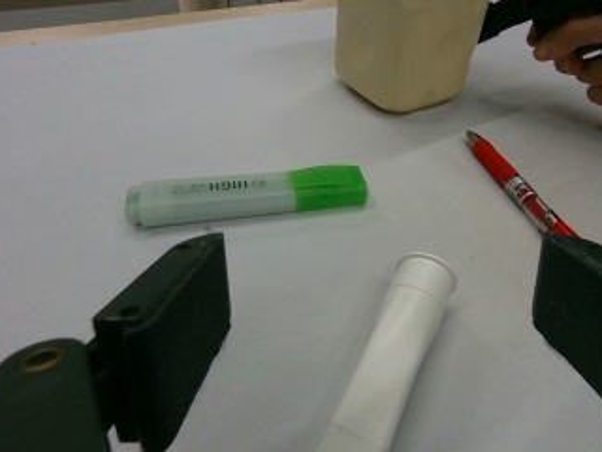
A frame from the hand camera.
- Estimate the camera's range to the red pen located at [548, 221]. In inches, please. Return JSON.
- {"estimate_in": 8.6}
- Hey, how wide's the bright green cap located at [328, 187] in inches? Return JSON.
- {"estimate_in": 0.9}
- Longest visible extent of the bright green cap located at [328, 187] in inches? Return JSON.
- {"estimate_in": 1.4}
